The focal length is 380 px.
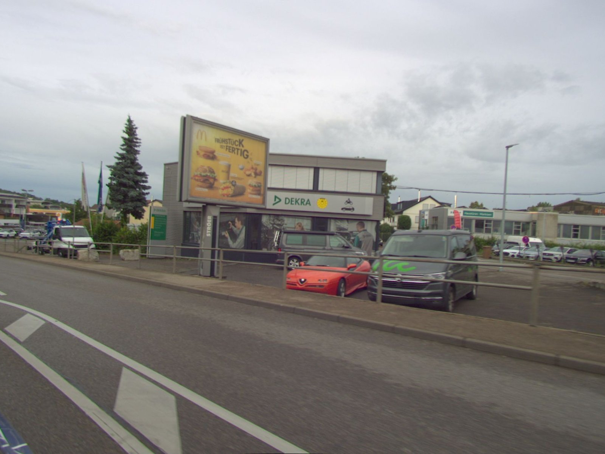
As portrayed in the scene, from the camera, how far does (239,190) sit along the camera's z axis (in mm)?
14211

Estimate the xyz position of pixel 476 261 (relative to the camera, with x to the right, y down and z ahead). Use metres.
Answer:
(2.82, 0.55, 6.25)

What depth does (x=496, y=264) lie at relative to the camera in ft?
19.7

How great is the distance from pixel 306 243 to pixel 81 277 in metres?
10.1

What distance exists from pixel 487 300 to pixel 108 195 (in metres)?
31.1

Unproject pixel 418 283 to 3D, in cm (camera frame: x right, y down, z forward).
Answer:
(247, 117, 820)

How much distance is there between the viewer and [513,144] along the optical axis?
18986 millimetres

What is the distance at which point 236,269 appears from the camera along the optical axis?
19.2 meters

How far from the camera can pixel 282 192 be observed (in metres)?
22.1

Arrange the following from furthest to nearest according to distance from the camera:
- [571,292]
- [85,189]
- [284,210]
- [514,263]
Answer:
[85,189] > [284,210] > [571,292] > [514,263]

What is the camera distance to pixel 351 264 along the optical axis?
11435 millimetres

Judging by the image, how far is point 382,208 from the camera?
2248 centimetres

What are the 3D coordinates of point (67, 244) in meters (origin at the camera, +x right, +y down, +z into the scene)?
(-14.87, 1.08, 23.33)

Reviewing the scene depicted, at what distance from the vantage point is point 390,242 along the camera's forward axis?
9.94 meters

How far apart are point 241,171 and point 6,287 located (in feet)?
26.3

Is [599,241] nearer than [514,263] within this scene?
No

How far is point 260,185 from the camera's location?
15026mm

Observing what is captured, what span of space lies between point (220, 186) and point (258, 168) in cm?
203

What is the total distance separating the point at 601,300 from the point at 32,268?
20853mm

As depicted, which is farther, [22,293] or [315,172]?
[315,172]

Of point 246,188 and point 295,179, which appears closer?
point 246,188

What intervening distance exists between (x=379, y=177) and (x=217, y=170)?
1192cm

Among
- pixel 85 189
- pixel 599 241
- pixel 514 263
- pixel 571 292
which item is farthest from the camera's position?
pixel 599 241
